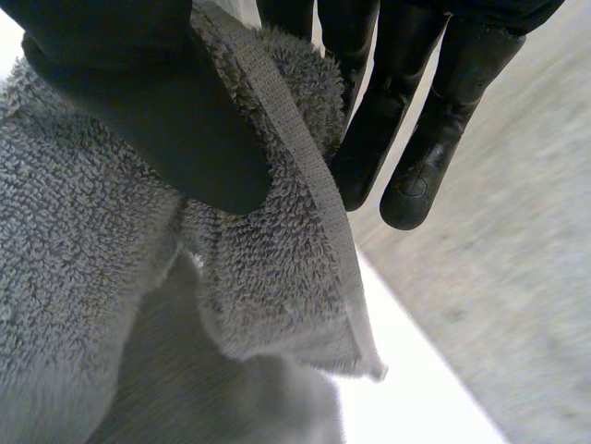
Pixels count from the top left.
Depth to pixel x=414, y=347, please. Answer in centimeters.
That's 61.0 cm.
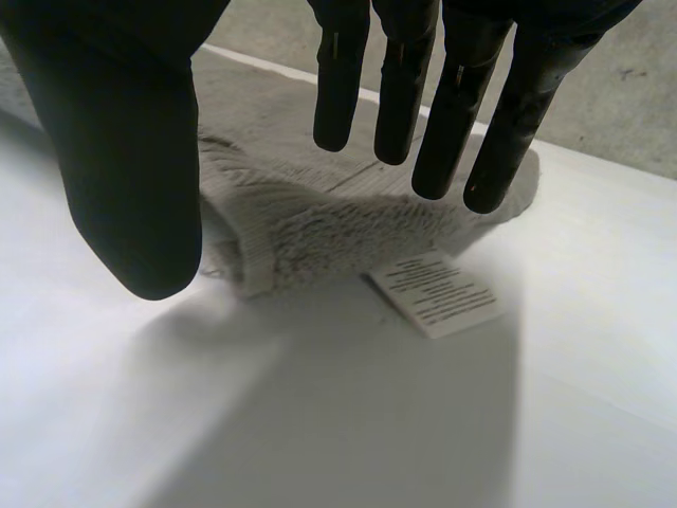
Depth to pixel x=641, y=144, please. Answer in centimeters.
That's 54.5 cm.
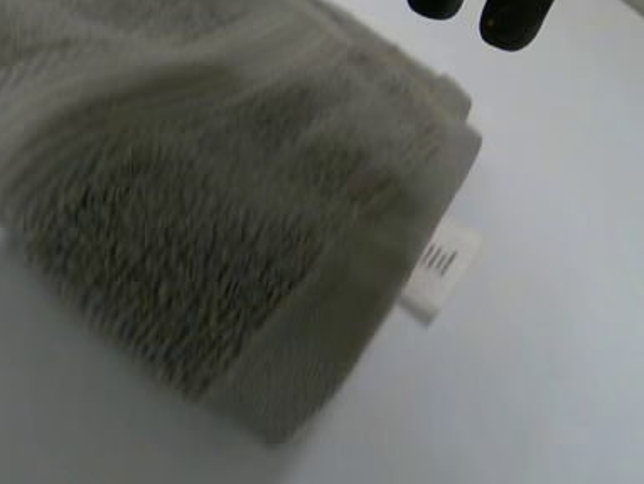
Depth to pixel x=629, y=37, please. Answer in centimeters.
That's 54.6 cm.
